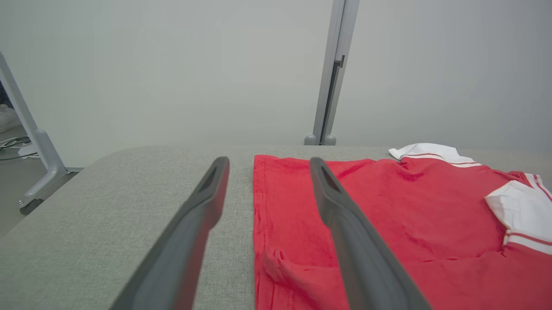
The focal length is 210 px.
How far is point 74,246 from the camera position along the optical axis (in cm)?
22.2

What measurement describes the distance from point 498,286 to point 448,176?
0.179 metres

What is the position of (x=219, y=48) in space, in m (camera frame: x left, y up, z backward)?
(0.160, 0.287, -0.610)

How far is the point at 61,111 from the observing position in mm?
721

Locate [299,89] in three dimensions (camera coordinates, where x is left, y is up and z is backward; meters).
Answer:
(-0.080, 0.184, -0.669)

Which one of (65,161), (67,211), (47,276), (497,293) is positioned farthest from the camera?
(65,161)

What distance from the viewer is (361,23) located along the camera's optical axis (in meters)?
0.572

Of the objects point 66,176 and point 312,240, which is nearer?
point 312,240

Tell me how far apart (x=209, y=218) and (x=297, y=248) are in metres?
0.164

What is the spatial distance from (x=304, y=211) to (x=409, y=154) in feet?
0.816

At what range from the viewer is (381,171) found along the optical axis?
0.318m

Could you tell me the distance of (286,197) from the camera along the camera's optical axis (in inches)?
10.89

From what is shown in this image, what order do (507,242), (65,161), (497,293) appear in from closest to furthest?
(497,293), (507,242), (65,161)

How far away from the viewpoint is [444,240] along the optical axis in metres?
0.226

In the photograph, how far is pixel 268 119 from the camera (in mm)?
720

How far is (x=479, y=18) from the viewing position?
21.71 inches

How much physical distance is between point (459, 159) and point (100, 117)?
1.030 meters

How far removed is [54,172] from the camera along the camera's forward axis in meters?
0.802

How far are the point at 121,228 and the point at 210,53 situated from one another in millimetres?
527

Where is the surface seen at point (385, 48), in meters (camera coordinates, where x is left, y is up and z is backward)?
(-0.322, 0.289, -0.603)

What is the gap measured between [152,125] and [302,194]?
0.671m

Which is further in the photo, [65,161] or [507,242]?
[65,161]
